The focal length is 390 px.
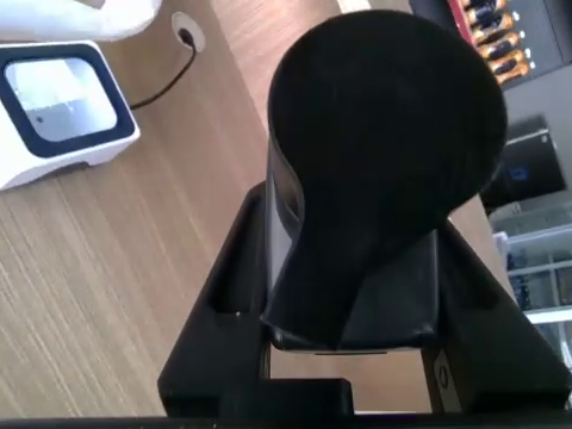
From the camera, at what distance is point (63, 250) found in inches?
13.57

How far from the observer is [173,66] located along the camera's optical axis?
0.499 m

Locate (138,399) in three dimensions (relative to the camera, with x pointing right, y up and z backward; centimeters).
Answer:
(-13.7, -17.2, -36.2)

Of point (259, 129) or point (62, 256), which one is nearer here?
point (62, 256)

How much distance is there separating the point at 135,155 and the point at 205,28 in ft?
0.871

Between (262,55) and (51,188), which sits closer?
(51,188)

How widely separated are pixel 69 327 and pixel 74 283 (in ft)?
0.123

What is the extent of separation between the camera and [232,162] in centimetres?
55.4

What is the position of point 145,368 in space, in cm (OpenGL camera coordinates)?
(-13.4, -14.8, -37.4)

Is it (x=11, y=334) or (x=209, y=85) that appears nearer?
(x=11, y=334)

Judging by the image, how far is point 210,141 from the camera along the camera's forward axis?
526 millimetres

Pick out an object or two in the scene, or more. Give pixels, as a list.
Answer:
- dark grey bottle (384, 142)

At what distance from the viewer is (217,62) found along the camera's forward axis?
0.583 m

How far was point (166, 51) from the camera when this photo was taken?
0.492 m

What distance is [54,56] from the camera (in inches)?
12.53

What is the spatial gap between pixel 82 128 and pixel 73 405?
9.05 inches

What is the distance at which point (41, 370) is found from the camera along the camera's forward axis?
30.9 cm

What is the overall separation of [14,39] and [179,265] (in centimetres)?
25.4
